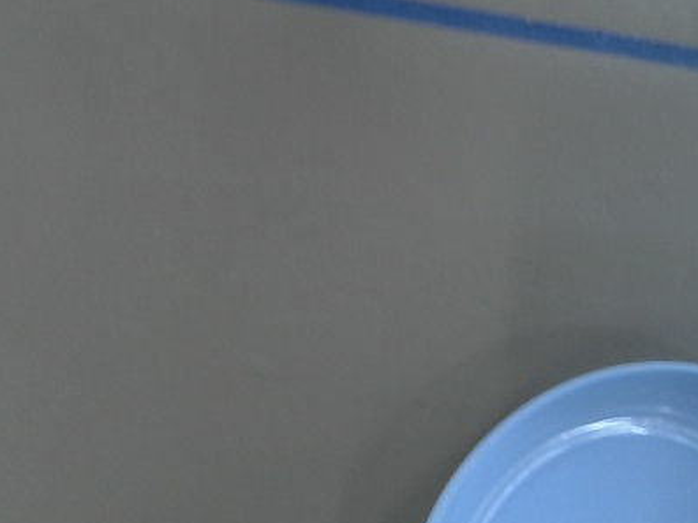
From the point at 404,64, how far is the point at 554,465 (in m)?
0.162

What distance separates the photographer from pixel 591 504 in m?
0.311

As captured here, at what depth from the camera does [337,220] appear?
299 millimetres

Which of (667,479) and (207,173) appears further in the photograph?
(667,479)

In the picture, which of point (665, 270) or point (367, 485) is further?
point (665, 270)

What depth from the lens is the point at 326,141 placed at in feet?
0.986

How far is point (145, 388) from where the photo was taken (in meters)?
0.283

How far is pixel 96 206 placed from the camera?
28.4 centimetres

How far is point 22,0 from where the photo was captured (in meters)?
0.286

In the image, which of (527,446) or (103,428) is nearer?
(103,428)

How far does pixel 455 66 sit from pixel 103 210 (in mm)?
141

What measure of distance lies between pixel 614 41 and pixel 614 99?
0.078 feet

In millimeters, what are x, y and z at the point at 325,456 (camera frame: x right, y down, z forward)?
(-9, 70, 292)

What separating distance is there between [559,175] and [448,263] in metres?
0.056

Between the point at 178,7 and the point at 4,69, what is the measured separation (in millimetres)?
64

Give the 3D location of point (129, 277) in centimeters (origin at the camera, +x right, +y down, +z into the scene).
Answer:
(-7.6, 0.6, 28.5)

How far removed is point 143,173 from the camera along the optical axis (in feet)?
0.945

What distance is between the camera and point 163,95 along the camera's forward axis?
0.956 ft

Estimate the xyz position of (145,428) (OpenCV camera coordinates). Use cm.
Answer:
(-7.0, 5.8, 28.2)

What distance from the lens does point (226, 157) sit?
0.294 meters

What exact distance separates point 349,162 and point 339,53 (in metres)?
0.041
